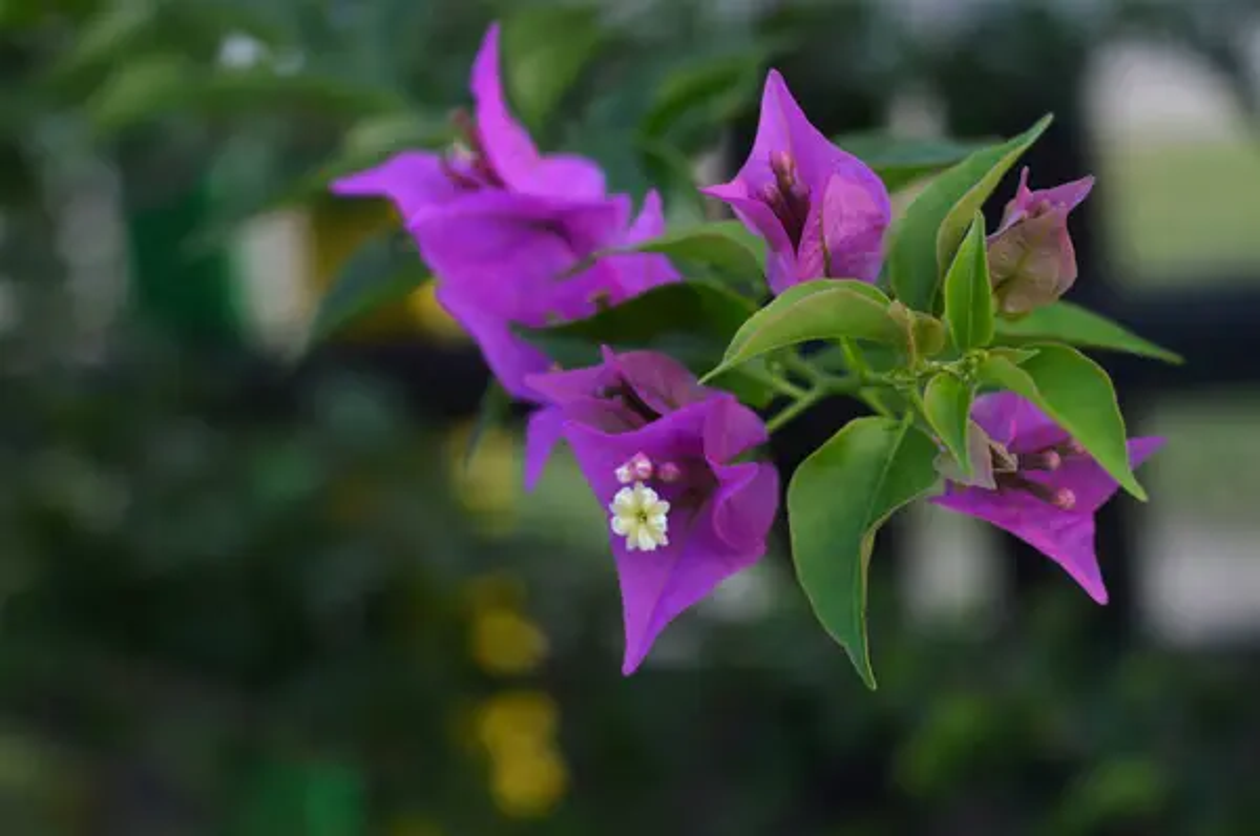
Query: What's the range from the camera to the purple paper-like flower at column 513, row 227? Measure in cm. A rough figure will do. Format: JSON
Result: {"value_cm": 39}
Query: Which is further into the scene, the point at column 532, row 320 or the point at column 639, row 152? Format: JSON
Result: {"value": "point at column 639, row 152"}
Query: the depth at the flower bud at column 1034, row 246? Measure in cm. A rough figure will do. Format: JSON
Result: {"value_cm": 34}
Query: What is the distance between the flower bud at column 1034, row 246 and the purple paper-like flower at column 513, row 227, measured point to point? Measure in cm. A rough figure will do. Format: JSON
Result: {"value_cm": 9}
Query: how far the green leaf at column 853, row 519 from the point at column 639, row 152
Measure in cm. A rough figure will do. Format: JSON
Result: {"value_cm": 14}
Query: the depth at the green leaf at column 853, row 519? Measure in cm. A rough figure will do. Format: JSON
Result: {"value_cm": 34}
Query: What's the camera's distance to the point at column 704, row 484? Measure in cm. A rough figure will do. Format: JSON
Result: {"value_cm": 36}
